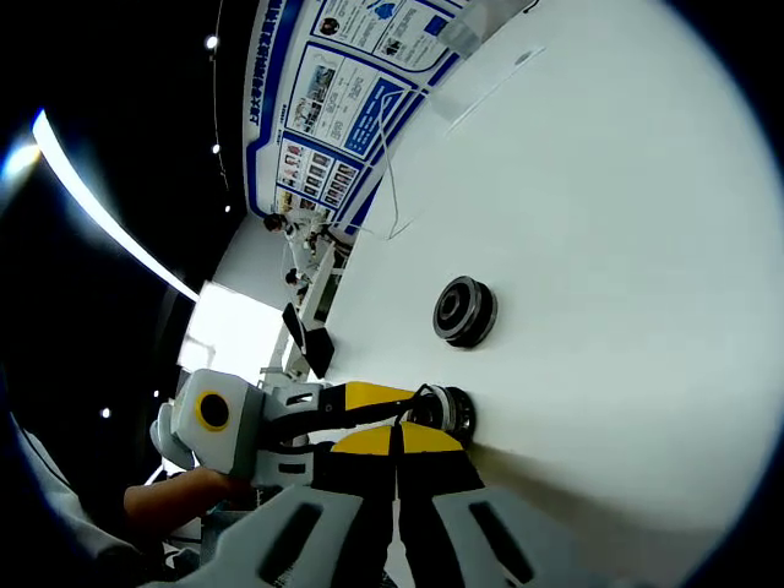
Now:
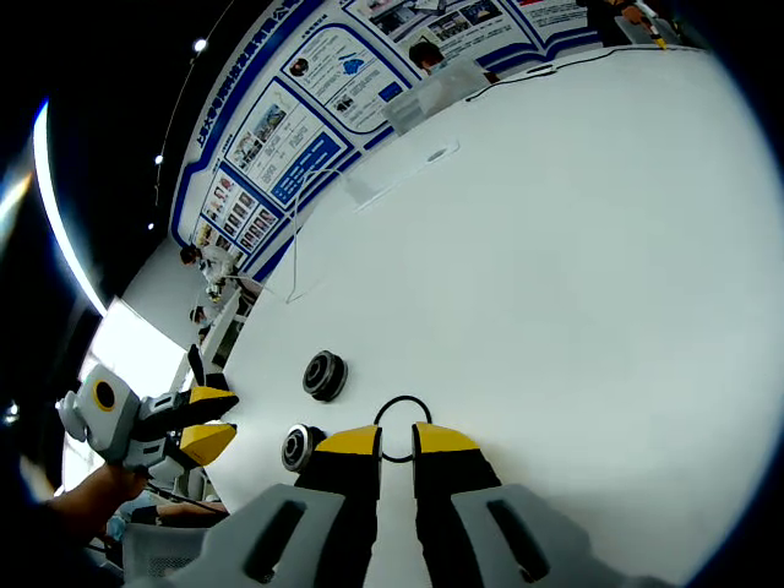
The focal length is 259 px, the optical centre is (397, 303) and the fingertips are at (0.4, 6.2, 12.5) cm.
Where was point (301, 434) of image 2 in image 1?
[437, 397]
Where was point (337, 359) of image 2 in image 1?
[482, 287]
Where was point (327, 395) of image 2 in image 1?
[472, 338]
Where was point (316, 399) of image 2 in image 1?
[455, 346]
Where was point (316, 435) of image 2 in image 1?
[458, 397]
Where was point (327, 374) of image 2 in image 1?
[473, 308]
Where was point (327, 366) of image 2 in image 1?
[471, 298]
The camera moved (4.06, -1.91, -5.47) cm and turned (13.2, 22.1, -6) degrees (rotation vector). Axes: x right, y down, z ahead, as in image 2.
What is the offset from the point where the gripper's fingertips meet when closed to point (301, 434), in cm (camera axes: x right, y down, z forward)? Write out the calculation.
In image 1: (437, 397)
Lens distortion: too large to triangulate
Depth ≈ 17.3 cm
Right of the camera ≈ -7.4 cm
Down from the camera ≈ 10.1 cm
From the fingertips = (right, down, depth) - fingertips = (-7.4, 10.1, 17.3) - (0.4, 6.2, 12.5) = (-7.8, 3.9, 4.8) cm
Between the fingers? no
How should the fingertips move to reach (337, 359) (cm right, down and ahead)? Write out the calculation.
In image 1: (482, 287)
Lens distortion: too large to triangulate
Depth ≈ 21.2 cm
Right of the camera = (x - centre x) · depth / focal length = (337 - 397) · 21.2 / 259 = -4.9 cm
Down from the camera = (y - centre y) · depth / focal length = (359 - 303) · 21.2 / 259 = 4.6 cm
From the fingertips = (right, down, depth) - fingertips = (-4.9, 4.6, 21.2) - (0.4, 6.2, 12.5) = (-5.3, -1.6, 8.7) cm
Between the fingers? no
